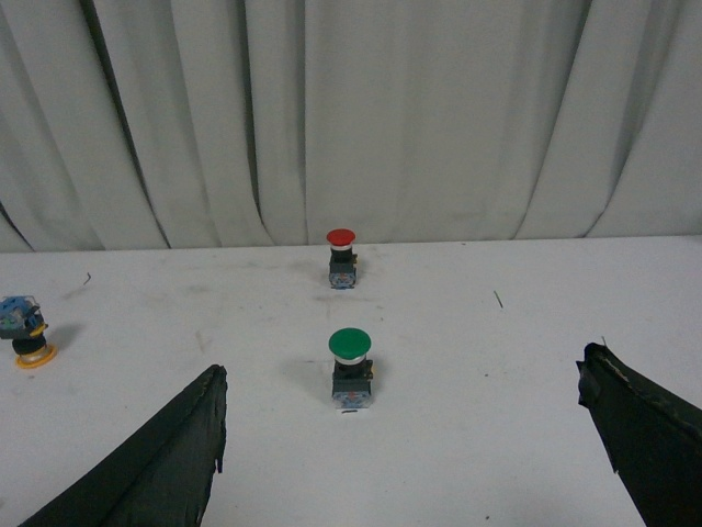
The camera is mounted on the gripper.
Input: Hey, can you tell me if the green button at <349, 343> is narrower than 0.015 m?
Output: no
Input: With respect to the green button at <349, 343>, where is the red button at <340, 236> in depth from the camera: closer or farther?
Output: farther
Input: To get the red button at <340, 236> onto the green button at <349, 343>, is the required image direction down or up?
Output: down
